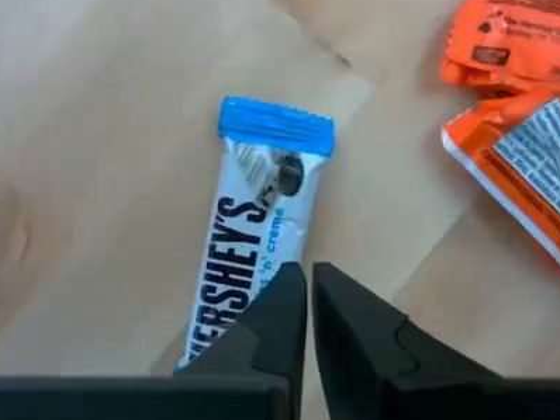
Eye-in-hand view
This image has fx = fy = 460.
How far am I from the slim blue-and-white candy bar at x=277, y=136, measured at the fingertips?
(A) 44mm
(B) 65mm
=> (A)
